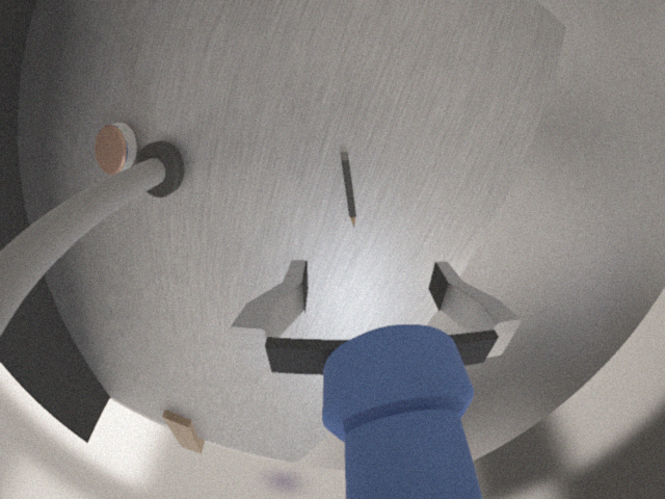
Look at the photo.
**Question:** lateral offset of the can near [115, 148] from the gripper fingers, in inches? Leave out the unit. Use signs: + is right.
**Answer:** -14.3

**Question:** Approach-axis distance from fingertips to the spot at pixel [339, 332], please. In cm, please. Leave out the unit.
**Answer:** 22.2

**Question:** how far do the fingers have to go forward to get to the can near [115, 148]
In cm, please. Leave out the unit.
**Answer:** 19.1

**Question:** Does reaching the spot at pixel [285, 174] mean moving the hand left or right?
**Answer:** left

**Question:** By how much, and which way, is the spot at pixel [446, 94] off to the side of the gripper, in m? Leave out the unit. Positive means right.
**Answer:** +0.127

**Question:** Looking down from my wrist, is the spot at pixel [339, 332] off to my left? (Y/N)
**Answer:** Y

